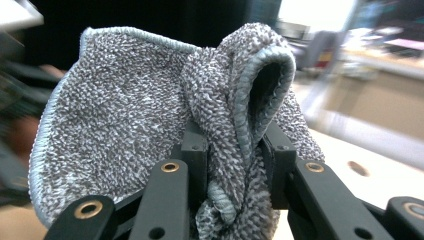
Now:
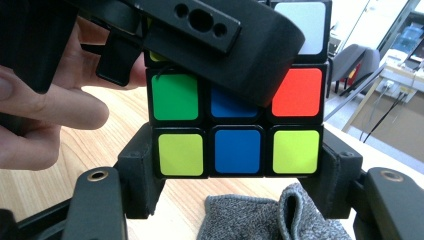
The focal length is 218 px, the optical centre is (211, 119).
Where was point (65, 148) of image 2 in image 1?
hidden
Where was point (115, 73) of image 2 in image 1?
hidden
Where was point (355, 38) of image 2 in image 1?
[321, 24]
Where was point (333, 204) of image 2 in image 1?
moved
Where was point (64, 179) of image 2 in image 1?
hidden
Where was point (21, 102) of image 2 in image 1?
out of view
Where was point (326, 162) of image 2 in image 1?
on the gripper
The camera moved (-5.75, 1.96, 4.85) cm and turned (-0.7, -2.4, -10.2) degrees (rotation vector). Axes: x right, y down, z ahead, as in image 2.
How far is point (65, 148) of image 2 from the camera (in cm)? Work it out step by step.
Same point in image 1: hidden, so can't triangulate
Depth ≈ 23.2 cm
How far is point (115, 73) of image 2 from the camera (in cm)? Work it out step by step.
Same point in image 1: hidden, so can't triangulate
Depth ≈ 12.4 cm
